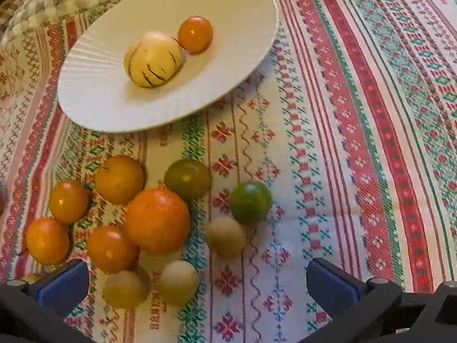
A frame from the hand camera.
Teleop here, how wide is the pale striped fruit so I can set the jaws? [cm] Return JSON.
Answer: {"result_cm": 5.3}
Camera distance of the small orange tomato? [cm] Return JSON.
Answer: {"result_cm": 28.6}
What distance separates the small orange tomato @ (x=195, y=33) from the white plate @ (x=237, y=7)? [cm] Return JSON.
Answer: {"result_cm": 4.7}
